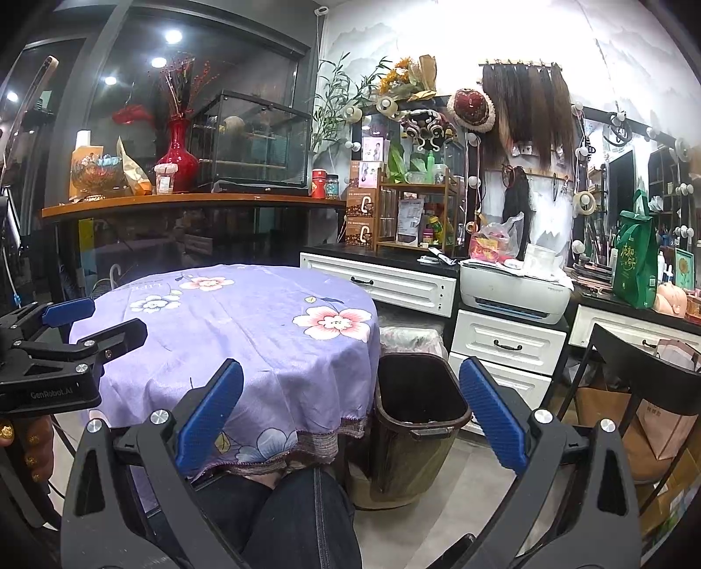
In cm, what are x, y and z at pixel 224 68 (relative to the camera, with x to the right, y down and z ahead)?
(-76.8, -130.2, 111.2)

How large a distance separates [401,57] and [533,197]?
1.054 m

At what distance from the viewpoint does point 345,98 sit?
55.84 inches

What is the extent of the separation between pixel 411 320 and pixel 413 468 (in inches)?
26.67

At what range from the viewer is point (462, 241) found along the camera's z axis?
120.0cm

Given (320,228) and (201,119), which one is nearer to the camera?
(201,119)

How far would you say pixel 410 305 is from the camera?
1.046 metres

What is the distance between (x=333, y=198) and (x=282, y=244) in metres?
0.560

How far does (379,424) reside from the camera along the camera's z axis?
50.4 cm

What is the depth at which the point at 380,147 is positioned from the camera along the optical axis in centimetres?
133.9

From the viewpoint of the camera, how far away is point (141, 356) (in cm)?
30.7

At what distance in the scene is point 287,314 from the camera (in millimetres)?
542

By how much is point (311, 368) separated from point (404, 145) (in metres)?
1.314

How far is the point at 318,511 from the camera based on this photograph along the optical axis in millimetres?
272

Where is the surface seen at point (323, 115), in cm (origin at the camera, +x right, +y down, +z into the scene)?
(-18.0, -110.1, 152.4)

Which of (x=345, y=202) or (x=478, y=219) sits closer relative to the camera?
(x=478, y=219)

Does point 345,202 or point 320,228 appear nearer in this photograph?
point 345,202

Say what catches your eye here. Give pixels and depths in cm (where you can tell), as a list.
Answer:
- dark brown plastic waste bin (419, 420)
- white printer (515, 291): 76.4 cm
- black chair (644, 385)
